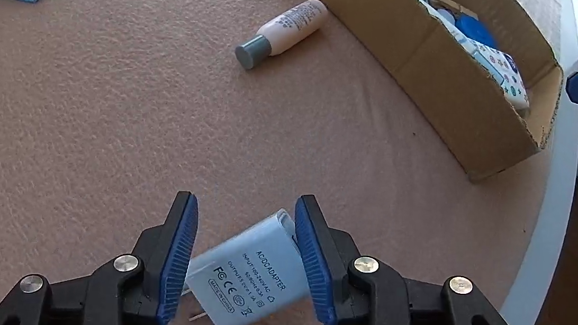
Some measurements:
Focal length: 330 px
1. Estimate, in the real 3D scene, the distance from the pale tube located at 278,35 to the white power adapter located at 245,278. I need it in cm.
13.6 centimeters
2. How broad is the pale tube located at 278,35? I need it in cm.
2.0 centimeters
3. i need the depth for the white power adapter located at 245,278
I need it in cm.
10.7 centimeters
